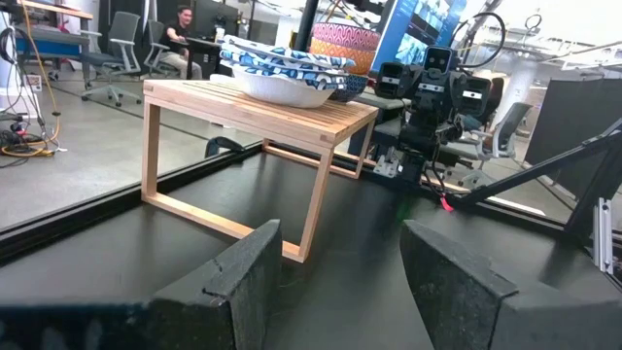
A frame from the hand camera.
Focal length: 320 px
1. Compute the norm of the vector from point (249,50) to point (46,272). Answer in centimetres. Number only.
30.8
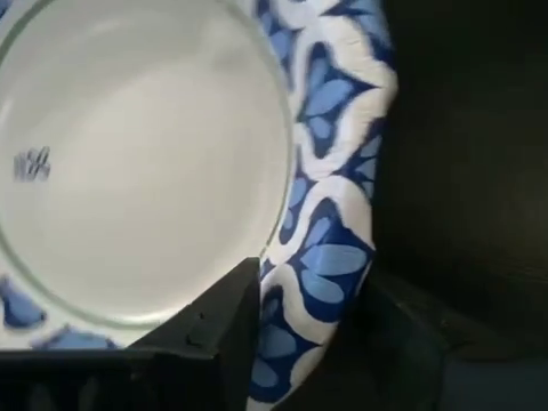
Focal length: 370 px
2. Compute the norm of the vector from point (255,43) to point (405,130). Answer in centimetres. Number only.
6.2
